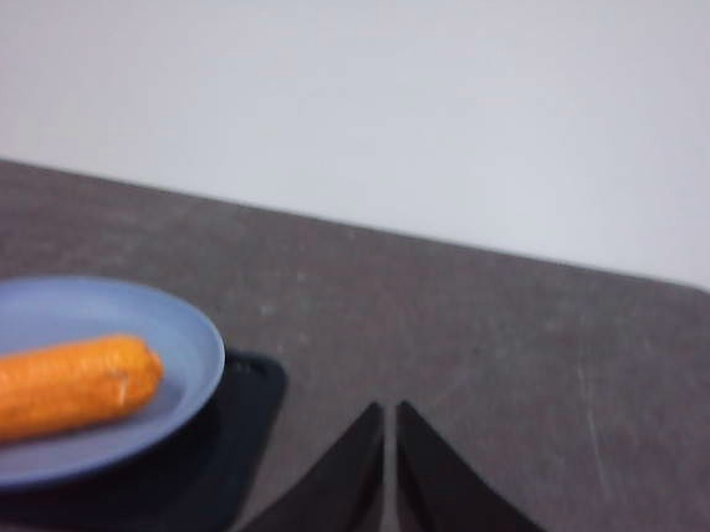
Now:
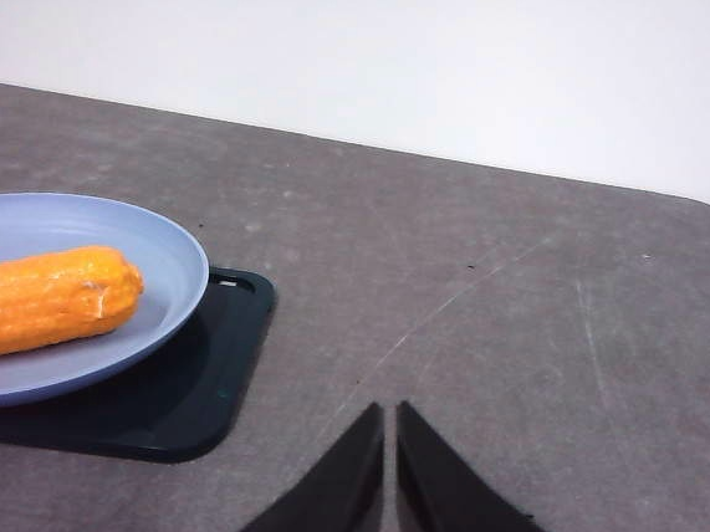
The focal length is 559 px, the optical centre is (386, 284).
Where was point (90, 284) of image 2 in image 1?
[114, 371]
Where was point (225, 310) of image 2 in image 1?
[237, 394]
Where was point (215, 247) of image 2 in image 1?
[230, 330]
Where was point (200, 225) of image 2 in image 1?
[218, 308]
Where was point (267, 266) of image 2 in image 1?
[279, 349]
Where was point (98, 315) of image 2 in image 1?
[120, 401]
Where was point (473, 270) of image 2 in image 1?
[477, 355]
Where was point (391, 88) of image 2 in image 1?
[401, 177]
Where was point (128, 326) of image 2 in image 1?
[146, 411]
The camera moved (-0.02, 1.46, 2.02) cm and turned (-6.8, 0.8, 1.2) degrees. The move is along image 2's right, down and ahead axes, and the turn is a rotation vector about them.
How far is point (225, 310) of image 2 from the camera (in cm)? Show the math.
In image 1: (237, 394)
Lens distortion: small
Without the rotation = (237, 394) rotated by (6.8, -0.8, -1.2) degrees = (233, 330)
Shift in y = 330 − 310 = 20 px
Pixels from centre = 330 − 284 = 46 px
Depth = (focal length × move down − pixels from centre × move ahead) / shift = (559 × 1.46 − 46 × 2.02) / 20 = (816.14 − 92.92) / 20 = 723.22 / 20 = 36.2 cm
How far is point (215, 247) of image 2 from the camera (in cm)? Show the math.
In image 1: (230, 330)
Lens distortion: small
Without the rotation = (230, 330) rotated by (6.8, -0.8, -1.2) degrees = (222, 267)
Shift in y = 267 − 247 = 20 px
Pixels from centre = 267 − 284 = -17 px
Depth = (focal length × move down − pixels from centre × move ahead) / shift = (559 × 1.46 − (-17) × 2.02) / 20 = (816.14 − (-34.34)) / 20 = 850.48 / 20 = 42.5 cm
